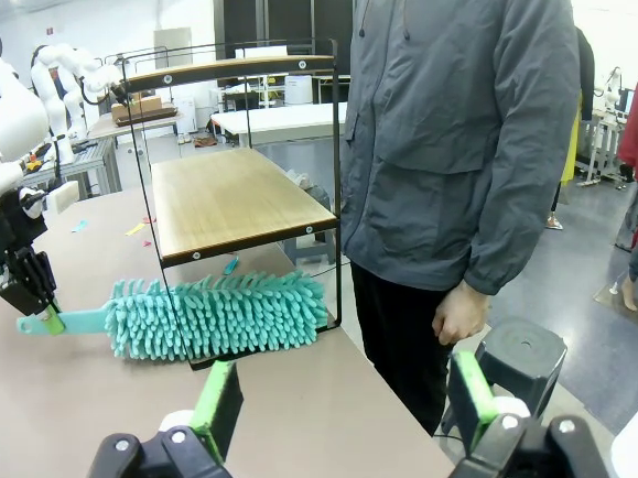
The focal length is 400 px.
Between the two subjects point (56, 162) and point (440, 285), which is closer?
point (440, 285)

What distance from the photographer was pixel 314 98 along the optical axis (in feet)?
18.546

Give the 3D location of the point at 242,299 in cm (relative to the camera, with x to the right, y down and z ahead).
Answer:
(-9.7, 7.6, 49.3)

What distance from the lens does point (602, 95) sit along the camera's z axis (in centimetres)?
333.9

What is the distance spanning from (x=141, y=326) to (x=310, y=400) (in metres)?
0.223

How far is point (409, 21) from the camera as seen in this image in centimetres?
52.0

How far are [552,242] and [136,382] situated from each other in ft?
8.633

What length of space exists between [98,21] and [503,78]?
6285mm

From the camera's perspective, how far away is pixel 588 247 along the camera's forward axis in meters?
2.268

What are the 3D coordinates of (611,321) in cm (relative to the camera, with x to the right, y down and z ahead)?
(146.8, 40.1, 158.4)

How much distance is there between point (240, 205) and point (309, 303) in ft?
0.507

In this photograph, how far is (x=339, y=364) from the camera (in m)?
0.468

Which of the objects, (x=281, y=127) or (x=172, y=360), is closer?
(x=172, y=360)

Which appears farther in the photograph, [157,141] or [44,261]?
[157,141]

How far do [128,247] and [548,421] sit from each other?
1.415 m

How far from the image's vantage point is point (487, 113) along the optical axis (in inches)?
19.49

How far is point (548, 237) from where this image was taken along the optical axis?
243.1 cm

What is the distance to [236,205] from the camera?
502mm

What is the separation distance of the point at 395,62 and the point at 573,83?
264mm

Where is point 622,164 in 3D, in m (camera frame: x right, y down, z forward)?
(3.454, -0.889, 3.548)

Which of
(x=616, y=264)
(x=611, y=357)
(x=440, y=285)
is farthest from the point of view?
(x=616, y=264)

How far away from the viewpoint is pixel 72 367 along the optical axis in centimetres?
45.0

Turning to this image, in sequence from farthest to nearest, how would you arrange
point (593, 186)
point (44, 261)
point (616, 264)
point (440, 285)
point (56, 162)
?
point (593, 186)
point (616, 264)
point (56, 162)
point (440, 285)
point (44, 261)
